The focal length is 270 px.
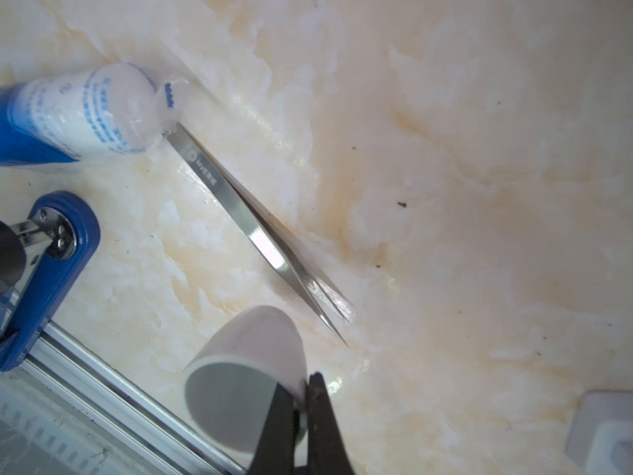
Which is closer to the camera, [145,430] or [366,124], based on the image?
[366,124]

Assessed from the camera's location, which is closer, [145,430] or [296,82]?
[296,82]

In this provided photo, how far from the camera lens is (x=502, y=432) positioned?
0.165 meters

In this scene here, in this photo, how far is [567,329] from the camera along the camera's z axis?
140 mm

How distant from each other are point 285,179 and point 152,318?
0.121 metres

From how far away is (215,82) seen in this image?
11.6cm

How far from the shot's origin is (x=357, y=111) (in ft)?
0.380

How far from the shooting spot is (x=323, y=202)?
13.0cm

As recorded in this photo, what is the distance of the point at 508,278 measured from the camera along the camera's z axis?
0.441 ft

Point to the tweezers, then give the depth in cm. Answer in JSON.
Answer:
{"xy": [249, 222], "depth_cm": 12.8}

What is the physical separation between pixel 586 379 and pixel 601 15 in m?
0.155

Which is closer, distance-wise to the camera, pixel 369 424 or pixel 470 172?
pixel 470 172

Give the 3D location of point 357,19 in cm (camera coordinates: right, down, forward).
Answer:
(1.6, -8.0, 10.6)

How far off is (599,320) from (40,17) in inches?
11.54

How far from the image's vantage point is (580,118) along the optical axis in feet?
0.365

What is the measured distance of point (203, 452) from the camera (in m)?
0.198

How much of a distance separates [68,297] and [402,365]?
0.705ft

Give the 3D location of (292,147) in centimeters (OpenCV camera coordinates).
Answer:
(-1.2, -3.9, 12.2)
